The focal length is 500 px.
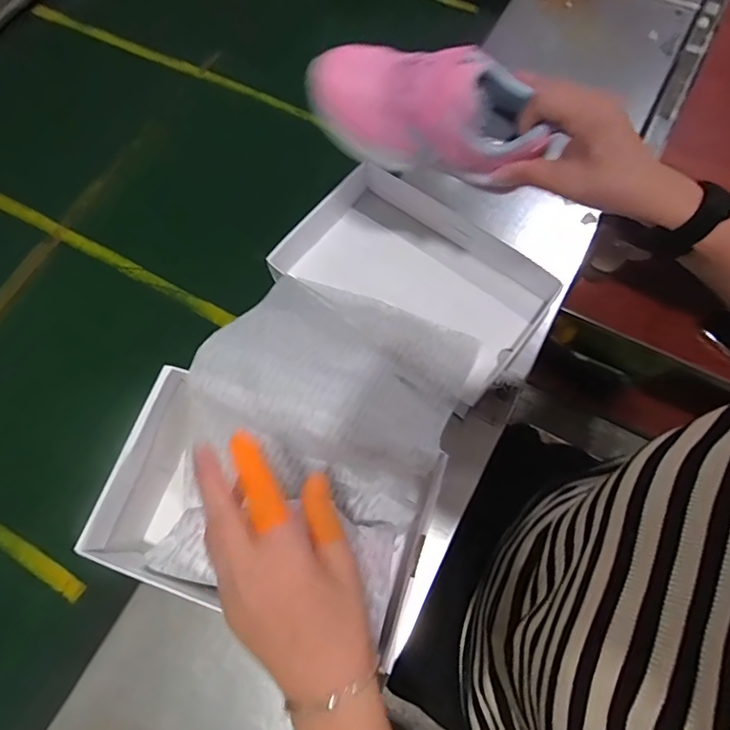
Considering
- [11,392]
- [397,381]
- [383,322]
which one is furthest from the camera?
[11,392]

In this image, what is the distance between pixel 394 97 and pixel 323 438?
0.299 m

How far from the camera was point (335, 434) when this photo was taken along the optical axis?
467 mm

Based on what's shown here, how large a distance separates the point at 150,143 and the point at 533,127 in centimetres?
59.2

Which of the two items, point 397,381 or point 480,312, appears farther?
point 480,312

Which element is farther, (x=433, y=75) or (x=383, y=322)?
(x=383, y=322)

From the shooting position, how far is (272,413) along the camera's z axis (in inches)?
18.50

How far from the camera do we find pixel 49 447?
73.0 centimetres

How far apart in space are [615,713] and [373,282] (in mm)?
513

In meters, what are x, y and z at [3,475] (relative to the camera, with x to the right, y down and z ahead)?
(-0.494, 0.151, 0.685)

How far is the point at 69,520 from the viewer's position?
2.278 feet

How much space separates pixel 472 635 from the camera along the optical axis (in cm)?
50.0

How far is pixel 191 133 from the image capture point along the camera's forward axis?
30.02 inches

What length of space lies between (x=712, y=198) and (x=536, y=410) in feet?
3.370

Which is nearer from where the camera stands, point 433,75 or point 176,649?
point 433,75

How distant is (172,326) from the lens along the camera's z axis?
822 mm

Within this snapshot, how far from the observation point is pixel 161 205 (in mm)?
768

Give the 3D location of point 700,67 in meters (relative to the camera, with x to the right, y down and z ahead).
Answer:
(0.474, -0.421, 0.709)

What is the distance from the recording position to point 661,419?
47.54 inches

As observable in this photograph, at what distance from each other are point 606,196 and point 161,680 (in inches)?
25.15

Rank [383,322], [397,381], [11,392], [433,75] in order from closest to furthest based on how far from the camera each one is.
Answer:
[433,75], [397,381], [383,322], [11,392]

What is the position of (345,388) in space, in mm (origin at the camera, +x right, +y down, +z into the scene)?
(-19, 23, 483)

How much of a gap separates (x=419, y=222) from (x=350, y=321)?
0.202 m
